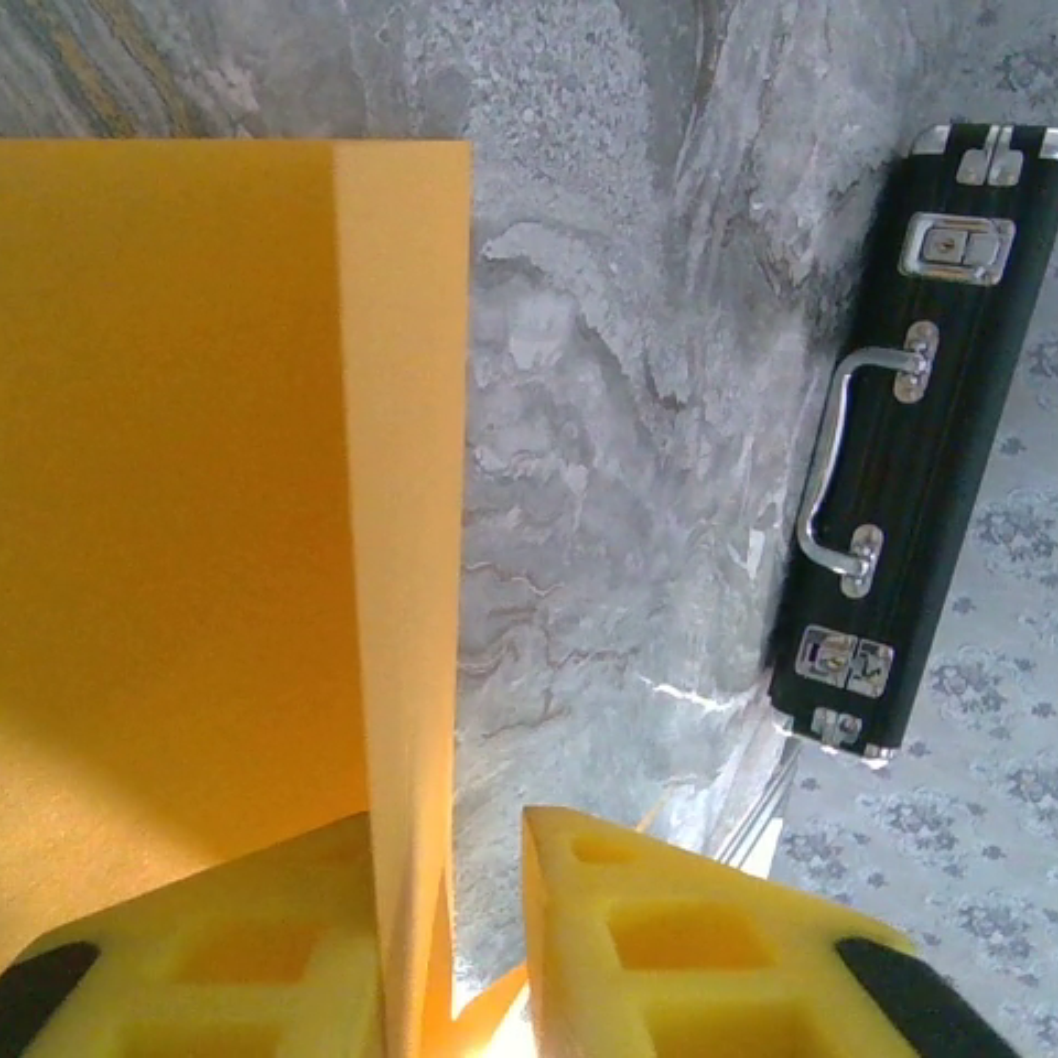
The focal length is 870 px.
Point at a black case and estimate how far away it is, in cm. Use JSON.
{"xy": [975, 199], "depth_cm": 36.5}
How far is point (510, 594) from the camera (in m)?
0.187
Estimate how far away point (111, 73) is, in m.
0.084
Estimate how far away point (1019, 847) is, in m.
0.613
